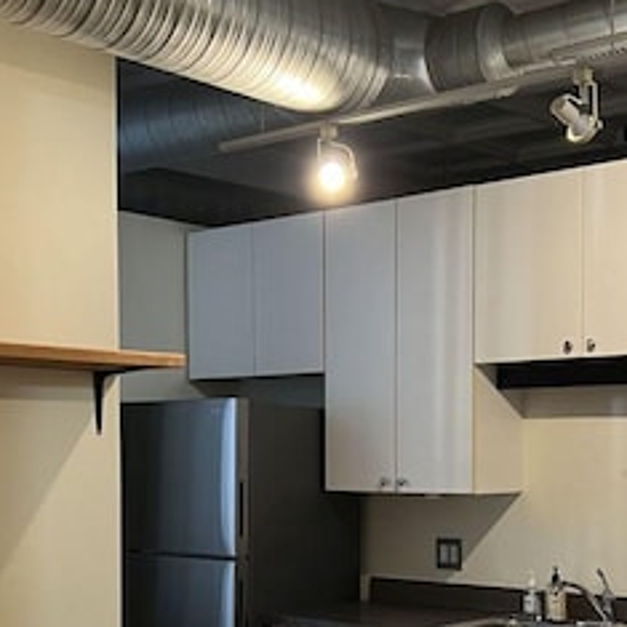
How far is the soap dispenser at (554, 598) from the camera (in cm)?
454.3
